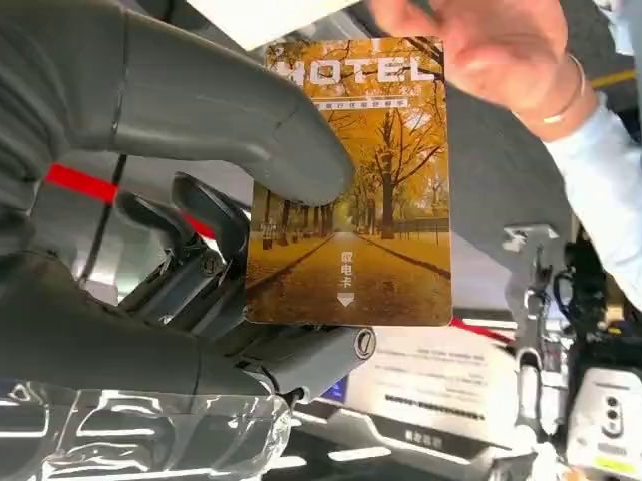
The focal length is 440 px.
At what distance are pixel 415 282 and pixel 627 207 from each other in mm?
538

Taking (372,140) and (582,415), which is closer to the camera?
(372,140)

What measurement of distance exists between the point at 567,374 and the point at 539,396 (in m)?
0.14

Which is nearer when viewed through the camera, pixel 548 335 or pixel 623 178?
pixel 623 178

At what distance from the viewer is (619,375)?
1.50 metres

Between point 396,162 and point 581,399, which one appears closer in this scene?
point 396,162

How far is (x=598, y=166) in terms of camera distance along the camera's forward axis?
51.2cm

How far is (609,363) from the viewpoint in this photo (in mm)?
1591

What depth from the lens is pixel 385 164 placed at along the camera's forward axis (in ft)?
0.40

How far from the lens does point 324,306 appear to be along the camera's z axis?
119 millimetres

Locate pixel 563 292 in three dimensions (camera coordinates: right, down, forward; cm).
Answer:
(103.2, 22.0, 180.1)

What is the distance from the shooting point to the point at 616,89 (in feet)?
5.30

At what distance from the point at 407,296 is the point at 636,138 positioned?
0.58m

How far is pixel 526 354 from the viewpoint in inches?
70.75

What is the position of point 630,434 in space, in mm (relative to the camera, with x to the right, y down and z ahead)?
(1061, 666, 1430)

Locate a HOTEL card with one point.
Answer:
[352, 180]

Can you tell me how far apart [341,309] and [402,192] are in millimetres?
36

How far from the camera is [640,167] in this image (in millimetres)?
519
